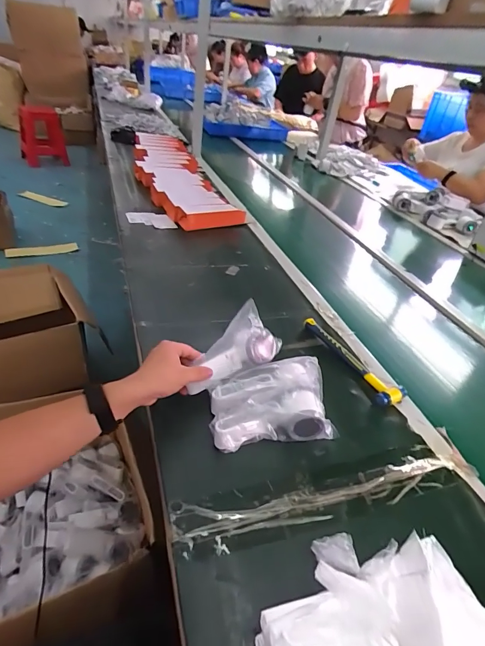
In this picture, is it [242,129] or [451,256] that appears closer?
[451,256]

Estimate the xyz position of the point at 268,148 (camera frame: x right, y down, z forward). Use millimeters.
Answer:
(174, -1149, 2520)

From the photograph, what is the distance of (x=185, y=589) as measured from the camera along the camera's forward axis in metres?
0.40

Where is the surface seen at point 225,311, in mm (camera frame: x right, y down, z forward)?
(-35, -25, 809)

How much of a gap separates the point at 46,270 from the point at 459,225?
1583 mm

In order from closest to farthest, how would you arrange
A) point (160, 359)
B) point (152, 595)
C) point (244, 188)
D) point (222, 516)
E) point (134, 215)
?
point (222, 516)
point (160, 359)
point (152, 595)
point (134, 215)
point (244, 188)

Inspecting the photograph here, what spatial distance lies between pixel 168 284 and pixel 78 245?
188.3cm

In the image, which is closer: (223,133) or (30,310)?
(30,310)

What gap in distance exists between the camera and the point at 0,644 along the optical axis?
57.1 centimetres

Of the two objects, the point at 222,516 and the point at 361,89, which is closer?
the point at 222,516

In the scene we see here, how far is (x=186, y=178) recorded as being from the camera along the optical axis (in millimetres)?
1387

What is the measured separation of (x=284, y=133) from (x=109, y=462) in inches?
86.84

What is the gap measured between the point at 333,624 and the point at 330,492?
0.18 m

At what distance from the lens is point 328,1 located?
88.3cm

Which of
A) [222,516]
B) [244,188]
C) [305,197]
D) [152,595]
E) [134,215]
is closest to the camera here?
[222,516]

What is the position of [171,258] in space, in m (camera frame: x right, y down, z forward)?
(-0.183, -0.166, 0.993)

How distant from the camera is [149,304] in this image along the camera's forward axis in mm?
819

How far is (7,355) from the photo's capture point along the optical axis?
1.15 meters

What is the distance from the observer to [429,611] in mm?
326

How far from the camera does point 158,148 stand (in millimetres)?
1695

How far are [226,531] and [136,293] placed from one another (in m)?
0.55

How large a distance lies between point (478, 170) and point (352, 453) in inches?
65.86

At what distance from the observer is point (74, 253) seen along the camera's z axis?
2.38 metres
